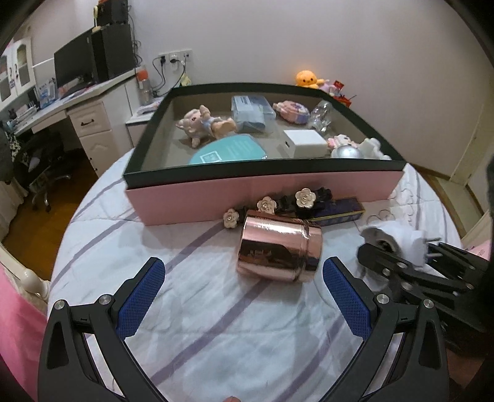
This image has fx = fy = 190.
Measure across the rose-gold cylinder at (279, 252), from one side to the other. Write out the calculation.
Physical size ~ 4.2 cm
Edges: (274, 279), (286, 217)
Size in pixels = sqrt((286 - 274)**2 + (279 - 217)**2) = 63 px
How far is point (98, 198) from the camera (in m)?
0.175
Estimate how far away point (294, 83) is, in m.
1.108
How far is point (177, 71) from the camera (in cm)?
102.6
